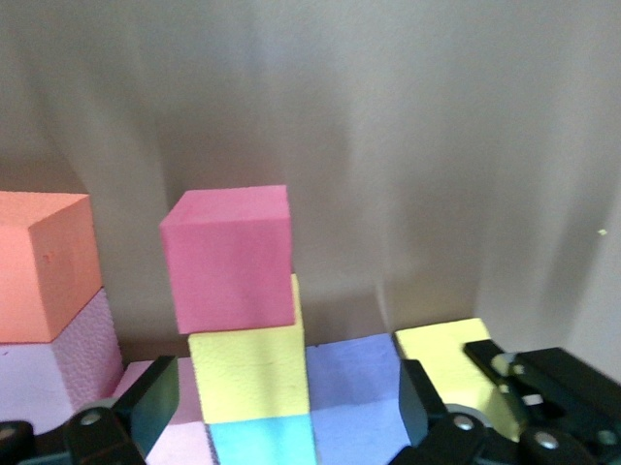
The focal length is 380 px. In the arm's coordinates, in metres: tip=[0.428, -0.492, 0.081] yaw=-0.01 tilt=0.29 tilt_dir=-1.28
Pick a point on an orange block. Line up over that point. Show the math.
Orange block: at (50, 275)
Where the gripper would land: (288, 341)
Error right in the image: about -0.114 m
Error up in the image: about 0.036 m
Image right, in the arm's axes = (cos(yaw), sin(yaw)) = (cos(-0.01), sin(-0.01)) = (1.000, -0.010)
Image up, in the arm's axes = (-sin(yaw), cos(yaw)) = (0.010, 1.000)
Move = error right * image right + error up * image up = -0.114 * (1.000, -0.010) + 0.036 * (0.010, 1.000) = (-0.114, 0.037) m
Goal = tip + move = (0.428, -0.492) + (-0.114, 0.037) = (0.314, -0.455) m
Distance to move = sqrt((-0.114)^2 + 0.037^2) = 0.120 m
Lined up to begin with (within 0.02 m)? 0.120 >= 0.02, so no
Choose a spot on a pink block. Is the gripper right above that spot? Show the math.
Pink block: at (225, 236)
Where the gripper would land: (288, 341)
Error right in the image: about -0.025 m
Error up in the image: about 0.059 m
Image right, in the arm's axes = (cos(yaw), sin(yaw)) = (cos(-0.01), sin(-0.01)) = (1.000, -0.010)
Image up, in the arm's axes = (-sin(yaw), cos(yaw)) = (0.010, 1.000)
Move = error right * image right + error up * image up = -0.025 * (1.000, -0.010) + 0.059 * (0.010, 1.000) = (-0.024, 0.059) m
Goal = tip + move = (0.428, -0.492) + (-0.024, 0.059) = (0.404, -0.433) m
Distance to move = sqrt((-0.024)^2 + 0.059^2) = 0.064 m
Lined up (within 0.02 m)? 0.064 >= 0.02, so no
